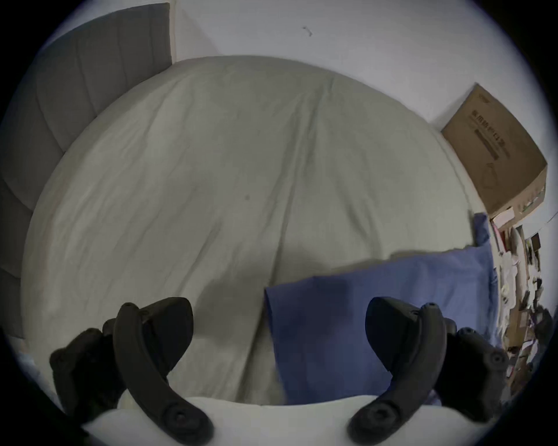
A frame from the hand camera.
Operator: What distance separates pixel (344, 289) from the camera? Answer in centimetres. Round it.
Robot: Estimated at 11 cm.
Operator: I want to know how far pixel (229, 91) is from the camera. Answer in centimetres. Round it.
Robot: 22 cm or so.
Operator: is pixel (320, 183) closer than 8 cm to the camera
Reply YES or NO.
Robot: NO
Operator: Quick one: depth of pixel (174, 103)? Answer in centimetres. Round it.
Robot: It's about 19 cm away.
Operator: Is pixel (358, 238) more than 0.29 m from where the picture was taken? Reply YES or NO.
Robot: NO
